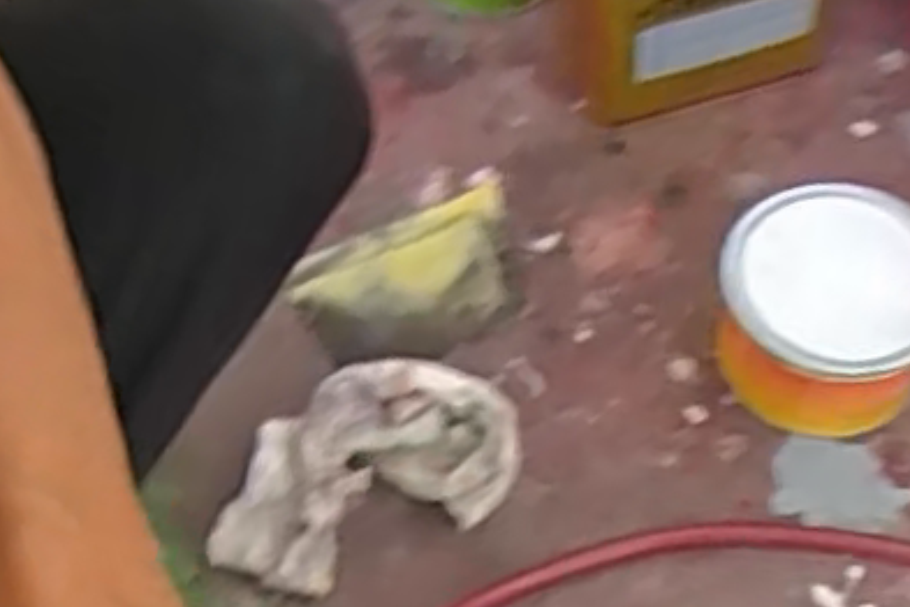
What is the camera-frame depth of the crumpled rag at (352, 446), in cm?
71.3
